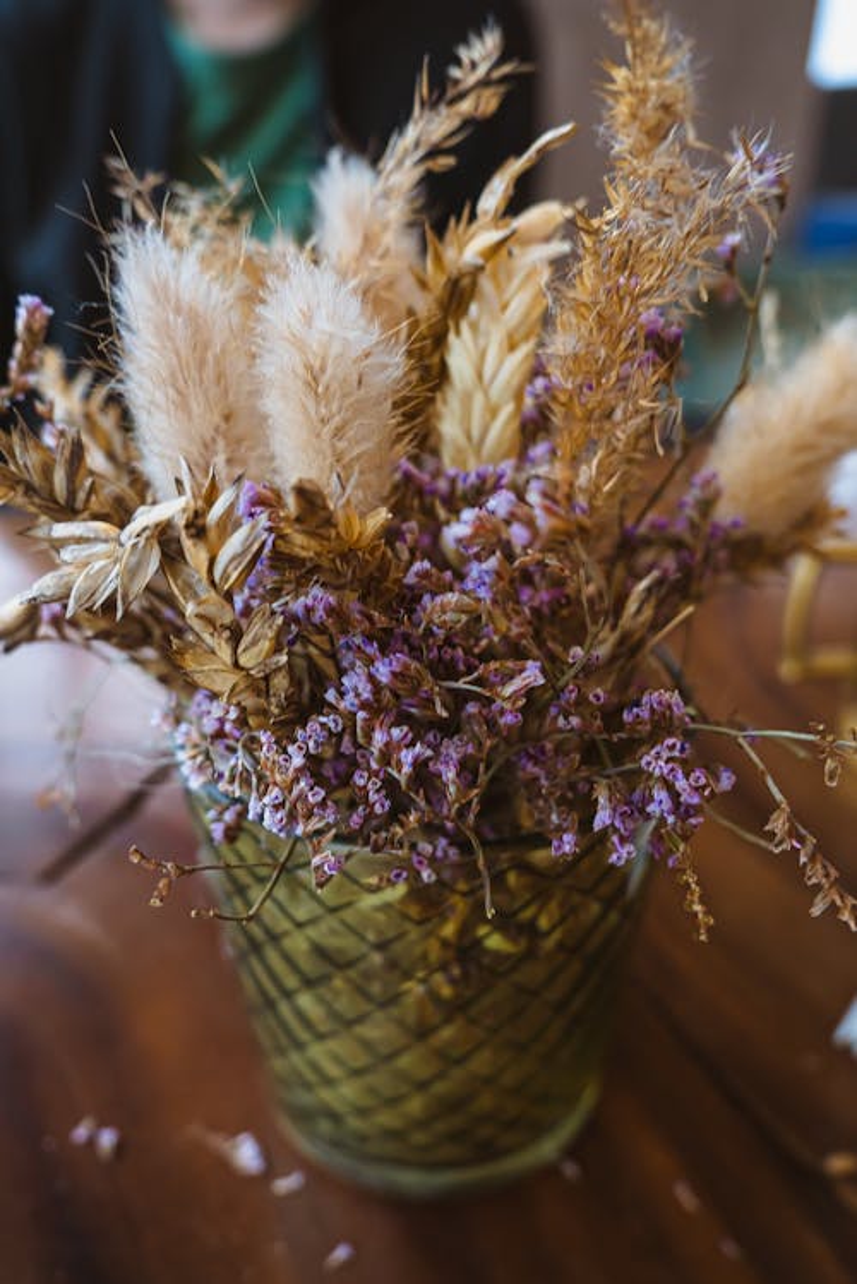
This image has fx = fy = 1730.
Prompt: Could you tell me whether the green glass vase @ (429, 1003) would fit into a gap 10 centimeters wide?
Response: Yep.

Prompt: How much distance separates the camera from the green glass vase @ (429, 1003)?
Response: 35.5 centimeters or so.

